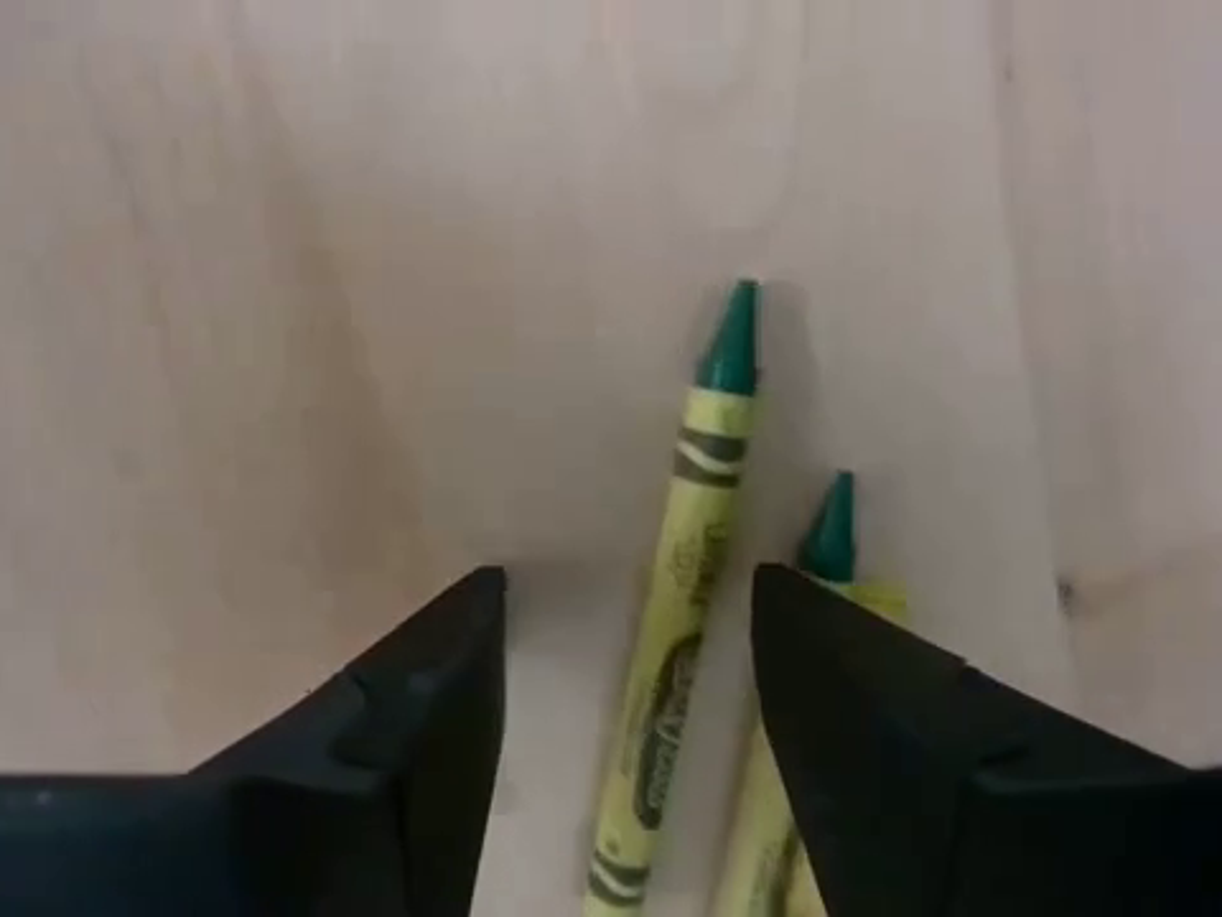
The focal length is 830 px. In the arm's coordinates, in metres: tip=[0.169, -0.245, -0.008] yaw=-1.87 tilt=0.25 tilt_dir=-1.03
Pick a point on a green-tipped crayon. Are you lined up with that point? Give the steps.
Green-tipped crayon: pixel (688, 551)
Spot straight below the gripper: (636, 609)
Offset right in the image ≈ 0.007 m
Offset up in the image ≈ 0.008 m
Image right, in the arm's axes = (cos(yaw), sin(yaw)) = (cos(-1.87), sin(-1.87)) = (-0.295, -0.956)
Image up, in the arm's axes = (-sin(yaw), cos(yaw)) = (0.956, -0.295)
Move = offset right × image right + offset up × image up = 0.007 × (-0.295, -0.956) + 0.008 × (0.956, -0.295) = (0.006, -0.009) m
Goal = tip + move = (0.169, -0.245) + (0.006, -0.009) = (0.175, -0.254) m
Distance to move = √(0.006² + (-0.009)²) = 0.011 m
Lined up (within 0.02 m)? 0.011 < 0.02, so yes
